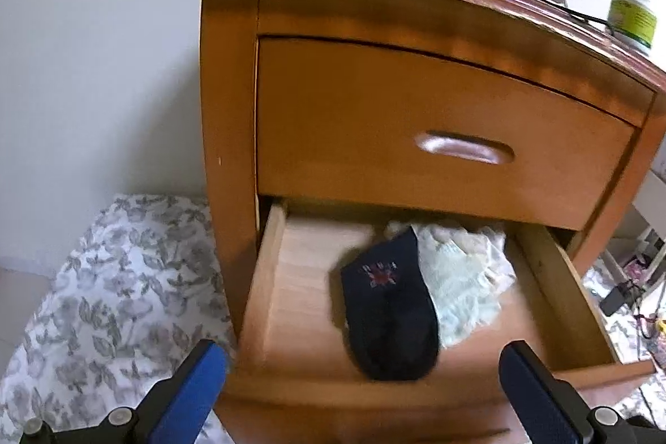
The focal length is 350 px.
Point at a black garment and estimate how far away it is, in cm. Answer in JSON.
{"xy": [391, 316], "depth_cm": 32.5}
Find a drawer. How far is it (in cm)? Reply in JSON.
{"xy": [353, 122], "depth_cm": 27.8}
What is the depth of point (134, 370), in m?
0.416
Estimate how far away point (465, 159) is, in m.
0.305
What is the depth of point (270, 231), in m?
0.338
